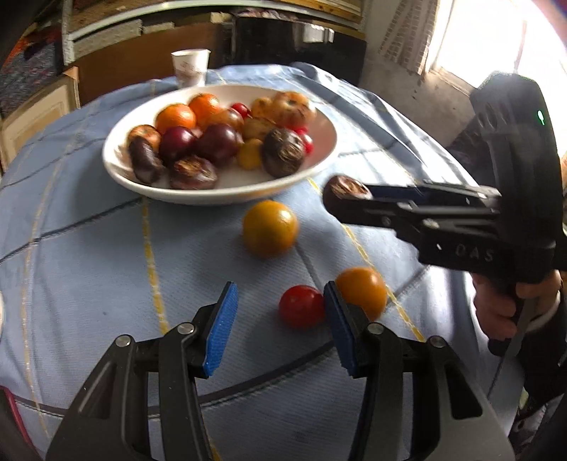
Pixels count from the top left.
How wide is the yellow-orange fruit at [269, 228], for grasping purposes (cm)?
3.6
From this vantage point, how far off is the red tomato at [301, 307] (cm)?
11.3
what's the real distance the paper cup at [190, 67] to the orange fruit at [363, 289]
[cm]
44.5
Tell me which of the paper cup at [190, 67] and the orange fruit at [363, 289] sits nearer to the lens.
orange fruit
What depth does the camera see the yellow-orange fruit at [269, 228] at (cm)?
13.4
